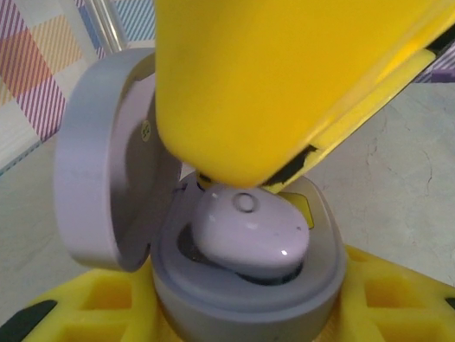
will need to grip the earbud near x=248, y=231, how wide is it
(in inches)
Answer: 0.8 in.
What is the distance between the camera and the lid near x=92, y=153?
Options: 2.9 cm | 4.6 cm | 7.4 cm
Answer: 4.6 cm
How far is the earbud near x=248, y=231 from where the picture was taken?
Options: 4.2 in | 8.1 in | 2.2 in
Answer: 2.2 in
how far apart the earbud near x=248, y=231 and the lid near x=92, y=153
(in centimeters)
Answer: 2.7 cm.
